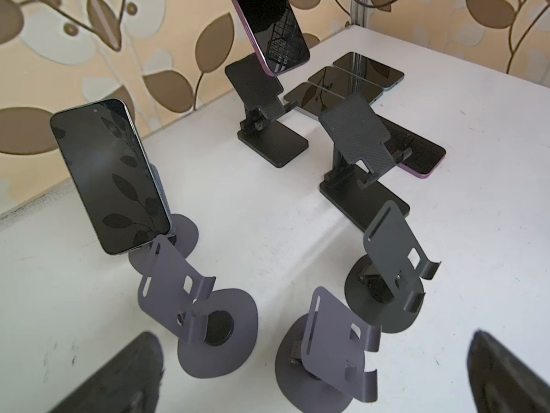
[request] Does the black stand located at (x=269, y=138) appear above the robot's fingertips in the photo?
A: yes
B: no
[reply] A
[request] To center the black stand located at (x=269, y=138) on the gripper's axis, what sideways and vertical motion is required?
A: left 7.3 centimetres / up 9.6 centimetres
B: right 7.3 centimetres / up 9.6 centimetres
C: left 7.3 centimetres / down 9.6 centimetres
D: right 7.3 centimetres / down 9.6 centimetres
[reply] C
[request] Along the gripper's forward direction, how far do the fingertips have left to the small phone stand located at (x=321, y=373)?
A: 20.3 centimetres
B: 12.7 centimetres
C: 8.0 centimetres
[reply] C
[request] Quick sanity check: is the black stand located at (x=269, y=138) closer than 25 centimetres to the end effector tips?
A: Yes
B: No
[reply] B
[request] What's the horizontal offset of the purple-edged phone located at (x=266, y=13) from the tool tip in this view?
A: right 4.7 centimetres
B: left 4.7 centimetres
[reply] B
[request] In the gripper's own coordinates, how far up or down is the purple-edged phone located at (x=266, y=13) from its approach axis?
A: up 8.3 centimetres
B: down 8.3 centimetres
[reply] A
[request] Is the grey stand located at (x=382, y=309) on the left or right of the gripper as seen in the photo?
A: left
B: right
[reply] B
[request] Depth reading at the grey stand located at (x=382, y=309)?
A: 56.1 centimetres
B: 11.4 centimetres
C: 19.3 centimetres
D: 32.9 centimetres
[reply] D
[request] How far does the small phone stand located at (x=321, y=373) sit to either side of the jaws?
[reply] Right 0.6 centimetres.
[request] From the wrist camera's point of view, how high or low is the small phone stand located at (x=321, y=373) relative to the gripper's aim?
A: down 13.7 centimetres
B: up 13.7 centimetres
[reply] A
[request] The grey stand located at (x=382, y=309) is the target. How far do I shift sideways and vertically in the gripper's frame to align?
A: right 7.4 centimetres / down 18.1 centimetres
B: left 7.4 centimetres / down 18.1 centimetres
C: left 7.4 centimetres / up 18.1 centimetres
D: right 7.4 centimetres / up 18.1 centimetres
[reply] A
